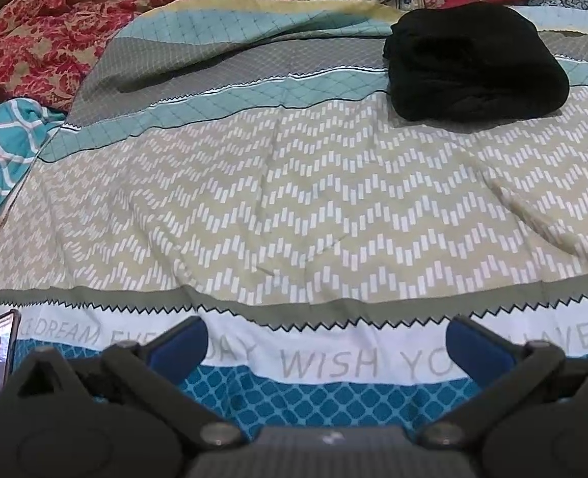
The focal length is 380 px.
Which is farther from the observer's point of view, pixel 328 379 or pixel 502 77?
pixel 502 77

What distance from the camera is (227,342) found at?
0.804 ft

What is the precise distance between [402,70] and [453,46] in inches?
2.35

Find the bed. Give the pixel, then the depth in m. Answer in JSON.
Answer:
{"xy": [322, 197], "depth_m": 0.322}

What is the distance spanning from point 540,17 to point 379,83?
361 millimetres

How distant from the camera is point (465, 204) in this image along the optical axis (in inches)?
11.19

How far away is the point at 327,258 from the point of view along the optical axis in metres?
0.283

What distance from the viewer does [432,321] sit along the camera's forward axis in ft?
0.751

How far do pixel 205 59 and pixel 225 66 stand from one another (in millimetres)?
52

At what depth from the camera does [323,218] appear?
1.009 ft

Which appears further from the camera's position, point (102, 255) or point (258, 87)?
point (258, 87)

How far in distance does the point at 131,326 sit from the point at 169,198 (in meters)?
0.143

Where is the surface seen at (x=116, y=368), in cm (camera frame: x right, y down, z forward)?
(-4.4, 3.1, 8.1)

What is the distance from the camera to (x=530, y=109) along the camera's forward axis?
1.057 feet

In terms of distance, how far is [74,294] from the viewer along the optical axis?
315 mm

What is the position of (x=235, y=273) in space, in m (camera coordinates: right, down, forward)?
(-0.045, 0.027, 0.289)

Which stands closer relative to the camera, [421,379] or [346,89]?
[421,379]

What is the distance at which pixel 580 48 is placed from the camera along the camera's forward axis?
38.8 centimetres
